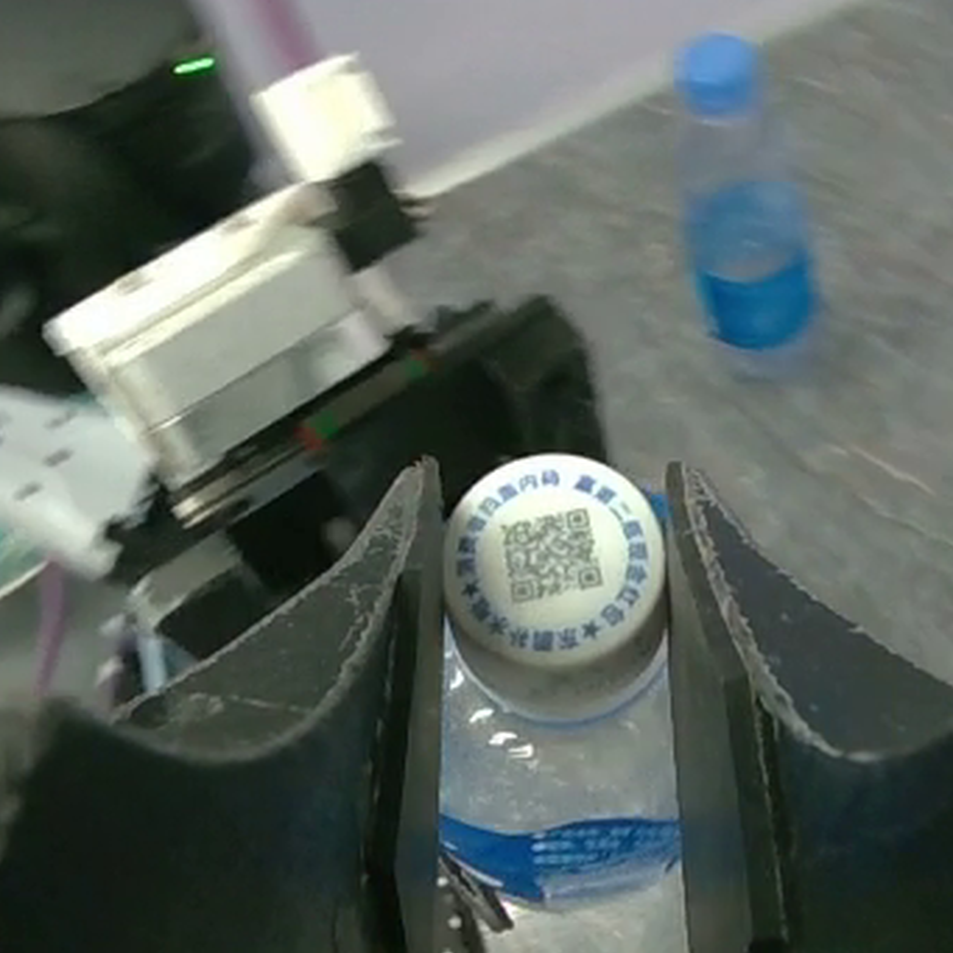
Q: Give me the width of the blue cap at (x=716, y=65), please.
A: Around 1.3 inches
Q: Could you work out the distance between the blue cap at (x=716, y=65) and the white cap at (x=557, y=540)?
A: Around 13.6 inches
